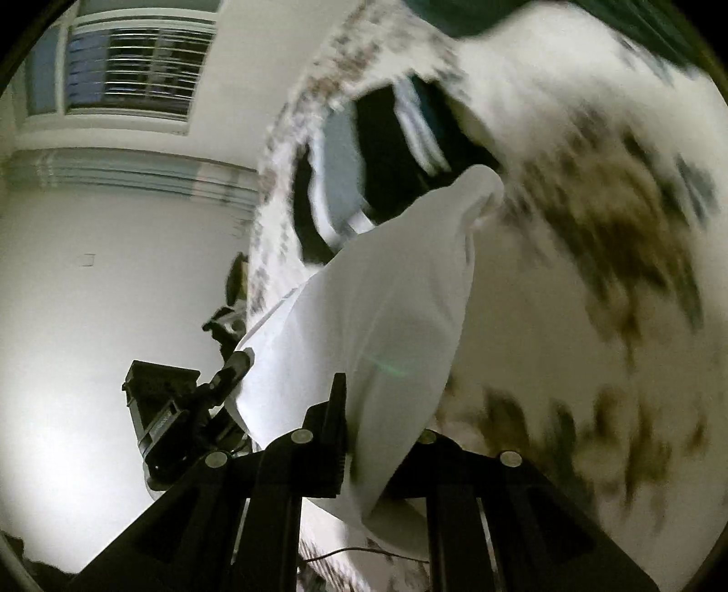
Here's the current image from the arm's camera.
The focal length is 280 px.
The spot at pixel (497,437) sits 9.4 inches from the camera.
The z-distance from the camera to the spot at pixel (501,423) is 9.4 inches.
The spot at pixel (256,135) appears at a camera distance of 59.7 inches.
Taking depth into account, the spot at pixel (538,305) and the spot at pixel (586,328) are 2.0 inches apart.
